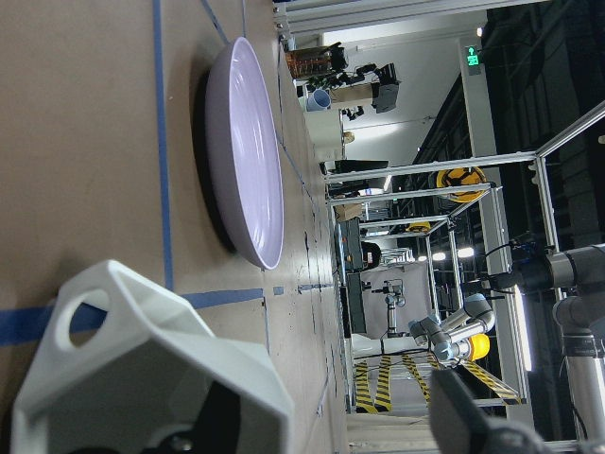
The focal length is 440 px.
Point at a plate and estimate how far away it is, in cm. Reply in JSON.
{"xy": [257, 188], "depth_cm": 45.0}
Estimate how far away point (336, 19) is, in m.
0.742
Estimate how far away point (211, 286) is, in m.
0.301
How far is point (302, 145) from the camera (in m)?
1.053
